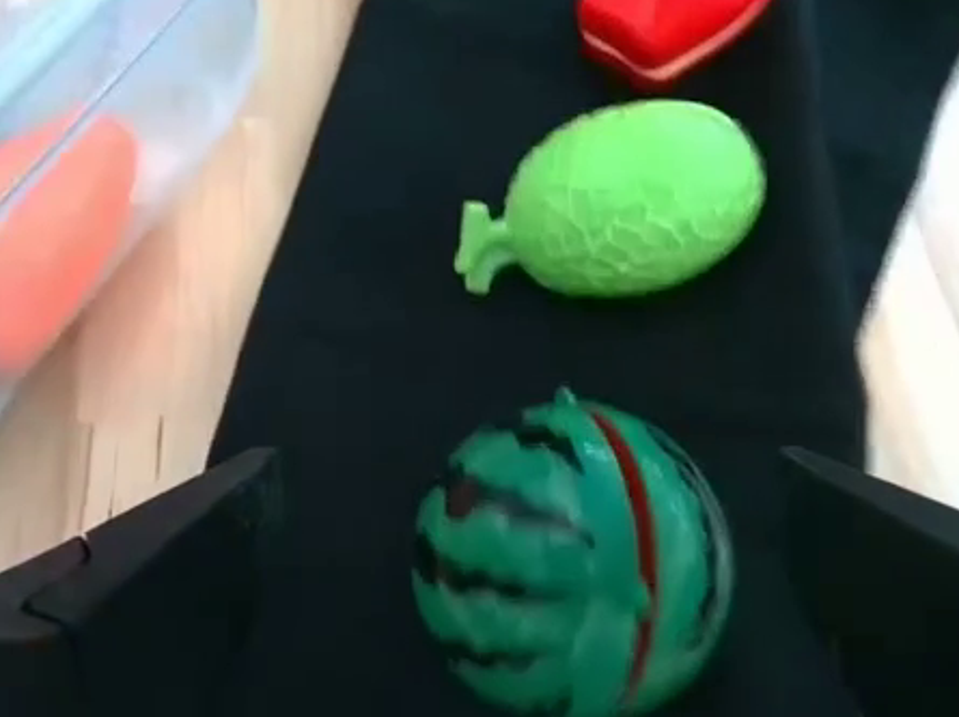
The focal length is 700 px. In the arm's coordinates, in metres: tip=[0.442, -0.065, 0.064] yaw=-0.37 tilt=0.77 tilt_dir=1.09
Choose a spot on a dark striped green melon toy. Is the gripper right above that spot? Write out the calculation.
Dark striped green melon toy: pixel (572, 573)
Going straight down, the gripper lands at: (515, 502)
Error right in the image ~ 0.010 m
Error up in the image ~ -0.013 m
Image right, in the arm's axes = (cos(yaw), sin(yaw)) = (cos(-0.37), sin(-0.37)) = (0.932, -0.362)
Image up, in the arm's axes = (-sin(yaw), cos(yaw)) = (0.362, 0.932)
Move = error right * image right + error up * image up = 0.010 * (0.932, -0.362) + (-0.013) * (0.362, 0.932) = (0.005, -0.016) m
Goal = tip + move = (0.442, -0.065) + (0.005, -0.016) = (0.447, -0.081) m
Distance to move = sqrt(0.005**2 + (-0.016)**2) = 0.017 m
Lined up (within 0.02 m)? 0.017 < 0.02, so yes
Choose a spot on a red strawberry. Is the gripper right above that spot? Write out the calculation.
Red strawberry: pixel (662, 9)
Going straight down, the gripper lands at: (515, 502)
Error right in the image ~ 0.049 m
Error up in the image ~ 0.148 m
Image right, in the arm's axes = (cos(yaw), sin(yaw)) = (cos(-0.37), sin(-0.37)) = (0.932, -0.362)
Image up, in the arm's axes = (-sin(yaw), cos(yaw)) = (0.362, 0.932)
Move = error right * image right + error up * image up = 0.049 * (0.932, -0.362) + 0.148 * (0.362, 0.932) = (0.099, 0.120) m
Goal = tip + move = (0.442, -0.065) + (0.099, 0.120) = (0.541, 0.055) m
Distance to move = sqrt(0.099**2 + 0.120**2) = 0.156 m
Lined up (within 0.02 m)? 0.156 >= 0.02, so no
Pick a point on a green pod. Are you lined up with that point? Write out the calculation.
Green pod: pixel (638, 186)
Going straight down, the gripper lands at: (515, 502)
Error right in the image ~ 0.033 m
Error up in the image ~ 0.078 m
Image right, in the arm's axes = (cos(yaw), sin(yaw)) = (cos(-0.37), sin(-0.37)) = (0.932, -0.362)
Image up, in the arm's axes = (-sin(yaw), cos(yaw)) = (0.362, 0.932)
Move = error right * image right + error up * image up = 0.033 * (0.932, -0.362) + 0.078 * (0.362, 0.932) = (0.059, 0.061) m
Goal = tip + move = (0.442, -0.065) + (0.059, 0.061) = (0.501, -0.004) m
Distance to move = sqrt(0.059**2 + 0.061**2) = 0.085 m
Lined up (within 0.02 m)? 0.085 >= 0.02, so no
